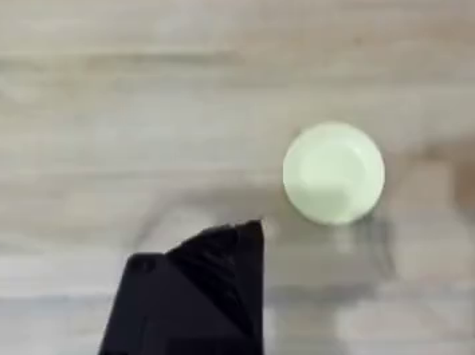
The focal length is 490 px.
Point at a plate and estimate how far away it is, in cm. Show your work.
Position in the image: (333, 172)
Edges: (333, 121), (333, 224)
Span in the image = 224 - 121 = 103 px
Actual span ≈ 11.8 cm
Depth = focal length * actual span / span in the image = 490 * 11.8 / 103 = 56.1 cm
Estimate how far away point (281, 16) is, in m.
0.570
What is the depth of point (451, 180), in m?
0.561
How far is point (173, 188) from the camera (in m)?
0.554
